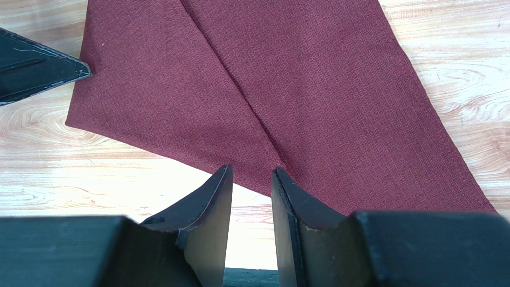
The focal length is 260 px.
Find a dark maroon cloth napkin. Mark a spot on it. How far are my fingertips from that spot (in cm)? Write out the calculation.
Where the fingertips would meet: pixel (250, 172), depth ≈ 14.9 cm
Dark maroon cloth napkin: pixel (259, 85), depth ≈ 23.8 cm
Forward = object depth − fingertip depth = 23.8 − 14.9 = 8.9 cm
Right of the fingertips ≈ 0.8 cm
Down from the fingertips ≈ -7.0 cm
Total distance = √(forward² + right² + down²) = √(8.9² + 0.8² + (-7.0)²) = 11.4 cm
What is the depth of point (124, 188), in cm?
28.8
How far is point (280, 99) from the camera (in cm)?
23.6
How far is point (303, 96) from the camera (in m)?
0.231
